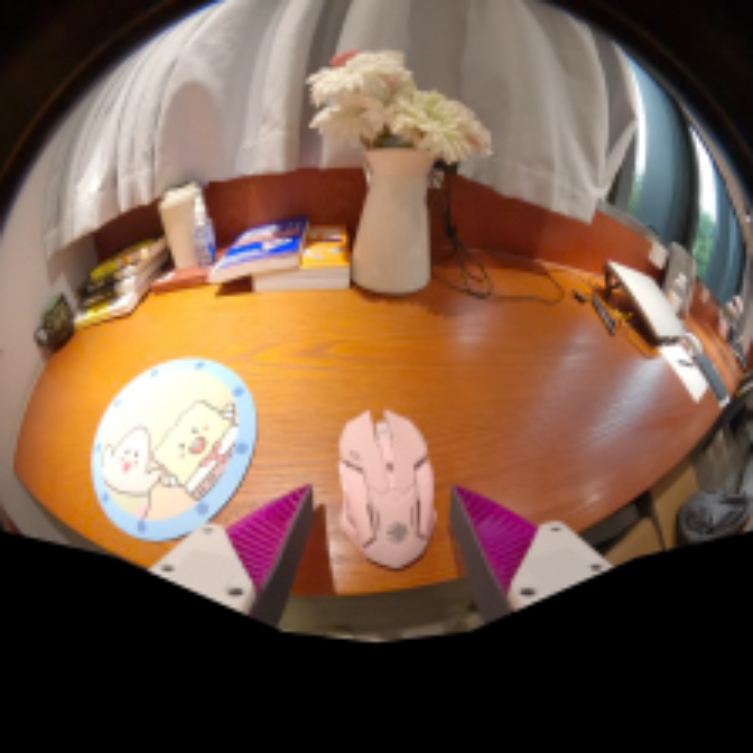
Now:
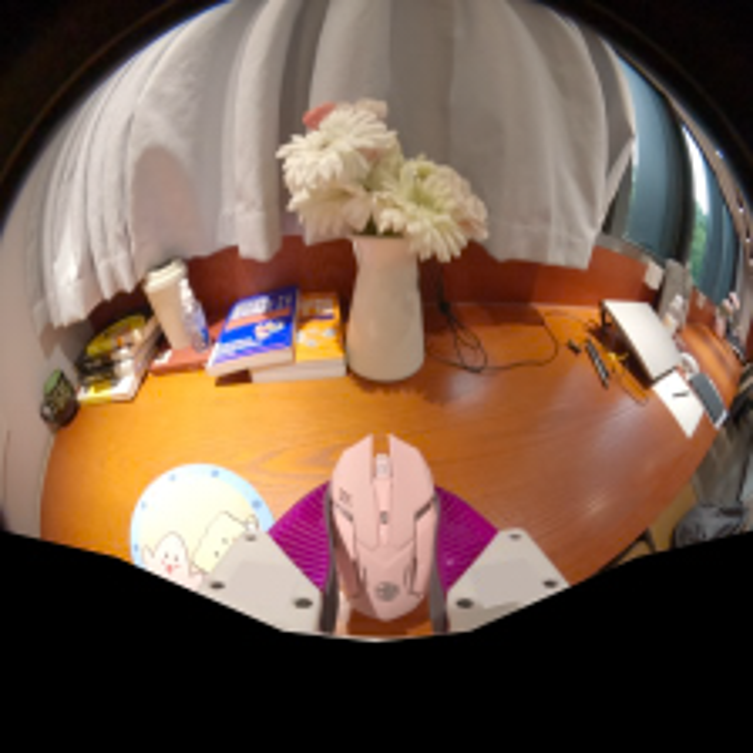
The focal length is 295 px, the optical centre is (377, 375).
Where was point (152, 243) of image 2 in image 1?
[175, 164]
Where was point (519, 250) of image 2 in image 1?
[523, 190]
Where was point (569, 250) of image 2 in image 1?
[573, 202]
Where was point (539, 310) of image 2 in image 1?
[545, 266]
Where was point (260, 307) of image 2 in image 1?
[269, 230]
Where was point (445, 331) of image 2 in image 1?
[452, 262]
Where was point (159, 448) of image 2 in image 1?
[147, 350]
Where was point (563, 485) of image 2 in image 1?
[576, 406]
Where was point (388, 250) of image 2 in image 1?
[399, 160]
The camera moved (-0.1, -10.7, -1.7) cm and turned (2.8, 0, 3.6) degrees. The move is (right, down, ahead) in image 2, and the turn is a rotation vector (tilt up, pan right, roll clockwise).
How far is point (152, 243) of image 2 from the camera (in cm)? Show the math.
Match in image 1: (175, 164)
Lens distortion: too large to triangulate
Estimated depth ≈ 33.1 cm
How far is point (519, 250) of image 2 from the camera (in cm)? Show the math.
Match in image 1: (523, 190)
Lens distortion: too large to triangulate
Estimated depth ≈ 42.0 cm
